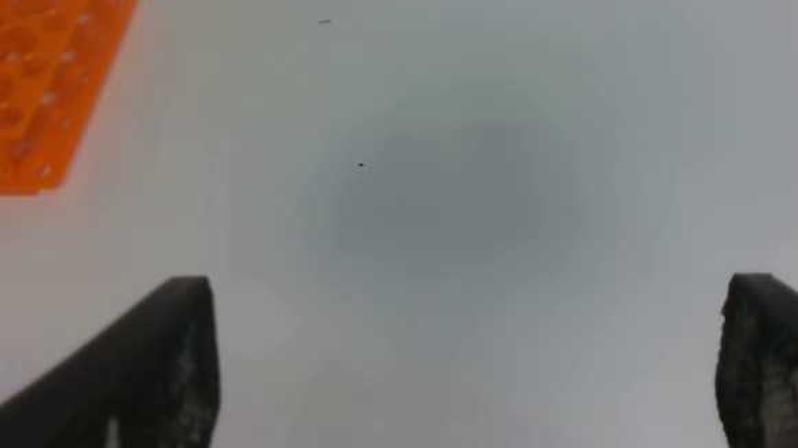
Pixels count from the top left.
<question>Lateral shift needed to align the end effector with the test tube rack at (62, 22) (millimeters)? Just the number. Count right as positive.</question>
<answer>-220</answer>
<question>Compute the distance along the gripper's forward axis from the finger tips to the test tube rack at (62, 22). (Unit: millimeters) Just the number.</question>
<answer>372</answer>
